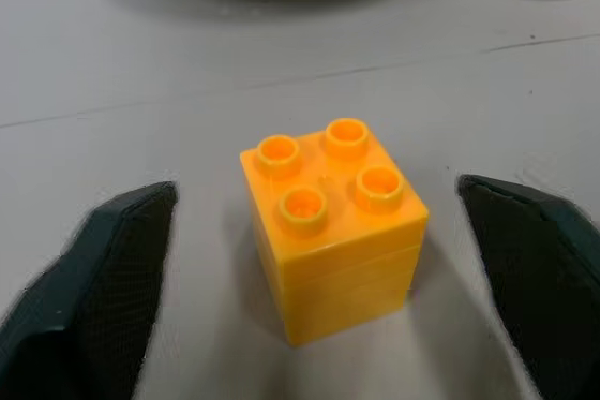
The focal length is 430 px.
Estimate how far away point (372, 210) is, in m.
0.088
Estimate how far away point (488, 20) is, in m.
0.224
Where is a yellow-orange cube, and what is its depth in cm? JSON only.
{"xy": [332, 212], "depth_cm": 8.9}
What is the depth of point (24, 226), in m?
0.136
